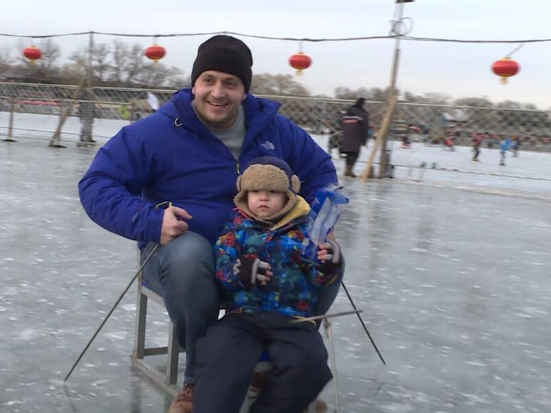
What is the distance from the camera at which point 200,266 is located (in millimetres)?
1884

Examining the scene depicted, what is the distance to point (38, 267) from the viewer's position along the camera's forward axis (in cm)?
373

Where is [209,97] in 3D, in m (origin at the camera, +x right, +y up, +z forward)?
(-0.20, 0.34, 2.12)

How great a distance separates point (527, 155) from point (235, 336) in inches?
427

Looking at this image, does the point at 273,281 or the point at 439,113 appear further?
the point at 439,113

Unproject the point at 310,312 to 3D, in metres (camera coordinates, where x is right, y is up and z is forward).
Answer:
(0.10, -0.30, 1.95)

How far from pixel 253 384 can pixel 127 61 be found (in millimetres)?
20119

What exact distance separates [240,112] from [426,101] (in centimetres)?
947

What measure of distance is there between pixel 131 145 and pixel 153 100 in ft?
37.0

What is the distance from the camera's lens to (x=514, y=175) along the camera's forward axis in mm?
12262

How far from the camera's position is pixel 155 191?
216 cm

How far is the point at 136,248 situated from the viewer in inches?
171

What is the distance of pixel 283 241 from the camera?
6.18 ft

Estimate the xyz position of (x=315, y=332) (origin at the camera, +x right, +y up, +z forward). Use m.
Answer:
(0.11, -0.35, 1.91)

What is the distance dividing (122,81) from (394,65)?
26.1 ft

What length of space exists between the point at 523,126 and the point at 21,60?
13861 mm

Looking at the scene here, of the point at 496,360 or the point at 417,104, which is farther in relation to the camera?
the point at 417,104

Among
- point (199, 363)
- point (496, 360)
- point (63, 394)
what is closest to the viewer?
point (199, 363)

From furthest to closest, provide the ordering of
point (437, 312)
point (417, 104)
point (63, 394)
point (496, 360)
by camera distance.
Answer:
point (417, 104)
point (437, 312)
point (496, 360)
point (63, 394)

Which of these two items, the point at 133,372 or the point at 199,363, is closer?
the point at 199,363

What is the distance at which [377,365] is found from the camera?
2580 millimetres

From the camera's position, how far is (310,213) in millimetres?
1969

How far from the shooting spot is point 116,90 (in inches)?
561
